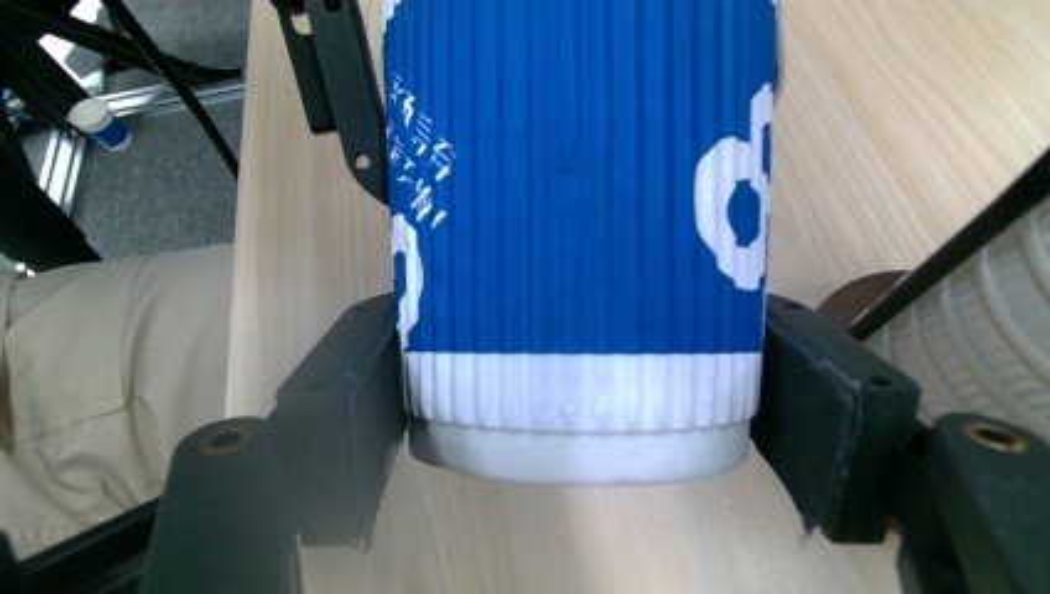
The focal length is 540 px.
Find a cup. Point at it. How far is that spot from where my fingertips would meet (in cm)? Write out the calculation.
Where the fingertips would meet: pixel (566, 327), depth ≈ 11.2 cm
Cup: pixel (583, 186), depth ≈ 6.9 cm
Forward = object depth - fingertip depth = 6.9 - 11.2 = -4.3 cm
Right of the fingertips ≈ -0.1 cm
Down from the fingertips ≈ -2.0 cm
Straight-line distance = √(forward² + right² + down²) = √((-4.3)² + (-0.1)² + (-2.0)²) = 4.7 cm
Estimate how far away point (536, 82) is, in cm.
6.7
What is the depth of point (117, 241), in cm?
104.9
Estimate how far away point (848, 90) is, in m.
0.28
